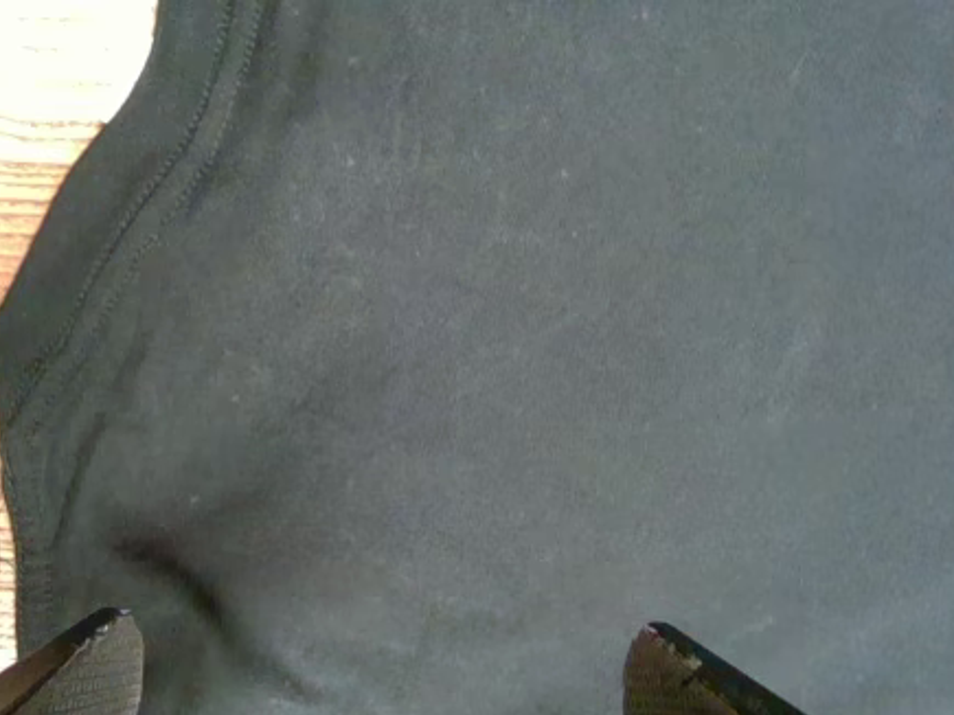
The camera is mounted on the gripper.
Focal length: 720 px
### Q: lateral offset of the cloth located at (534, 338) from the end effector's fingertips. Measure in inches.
Right by 1.9 inches.

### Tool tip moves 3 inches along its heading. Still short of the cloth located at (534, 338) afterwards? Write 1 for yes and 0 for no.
1

